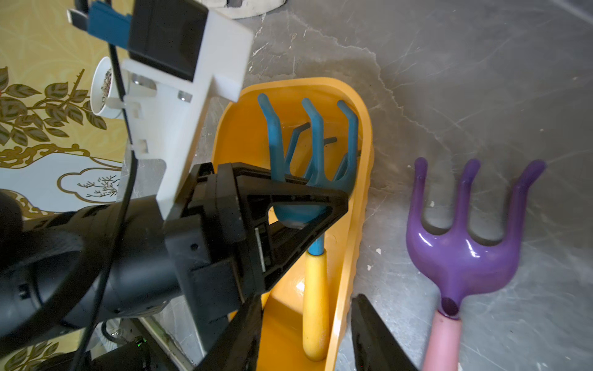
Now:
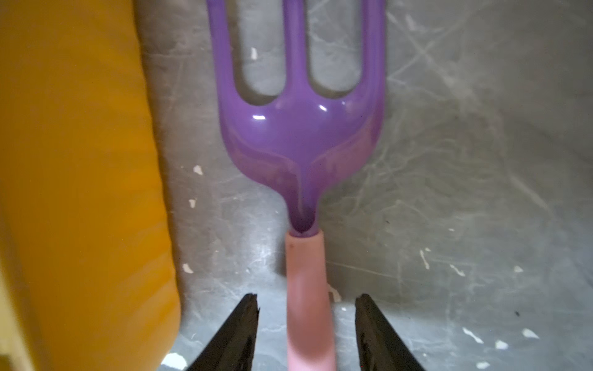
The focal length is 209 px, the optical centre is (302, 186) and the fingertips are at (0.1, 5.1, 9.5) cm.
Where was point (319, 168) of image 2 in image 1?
[465, 280]
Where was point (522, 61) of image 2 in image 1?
out of view
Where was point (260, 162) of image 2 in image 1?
[427, 264]
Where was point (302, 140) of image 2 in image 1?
[457, 261]
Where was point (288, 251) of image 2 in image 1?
[436, 323]
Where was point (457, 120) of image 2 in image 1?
[577, 284]
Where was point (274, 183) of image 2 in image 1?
[434, 278]
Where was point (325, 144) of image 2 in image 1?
[471, 268]
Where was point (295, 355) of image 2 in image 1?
out of view
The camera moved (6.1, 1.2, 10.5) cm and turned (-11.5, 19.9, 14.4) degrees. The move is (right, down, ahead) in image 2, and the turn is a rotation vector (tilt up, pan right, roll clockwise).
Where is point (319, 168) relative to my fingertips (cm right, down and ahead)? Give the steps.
In image 1: (465, 280)
Lens distortion: small
Corrected for the turn = (465, 280) rotated by (11.5, -19.9, -14.4) degrees = (375, 196)
Disparity in x = 375 − 319 = 56 px
Pixels from centre = 375 − 302 = 73 px
Depth = (focal length × move right − pixels from centre × move ahead) / disparity = (209 × 6.1 − 73 × 10.5) / 56 = (1274.9 − 766.5) / 56 = 508.4 / 56 = 9.1 cm
Right of the camera = (x − centre x) × depth / focal length = (319 − 302) × 9.1 / 209 = 0.7 cm
Down from the camera = (y − centre y) × depth / focal length = (168 − 186) × 9.1 / 209 = -0.8 cm
Offset = (right, down, depth) − fingertips = (0.7, -0.8, 9.1) − (0.1, 5.1, 9.5) = (0.6, -5.9, -0.4) cm
Between the fingers? no
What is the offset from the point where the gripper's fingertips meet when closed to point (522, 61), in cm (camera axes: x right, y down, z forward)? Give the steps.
In image 1: out of view, so can't triangulate
Depth ≈ 7.9 cm
Right of the camera ≈ 8.3 cm
Down from the camera ≈ -4.4 cm
Offset = (right, down, depth) − fingertips = (8.3, -4.4, 7.9) − (0.1, 5.1, 9.5) = (8.2, -9.5, -1.6) cm
Between the fingers? no
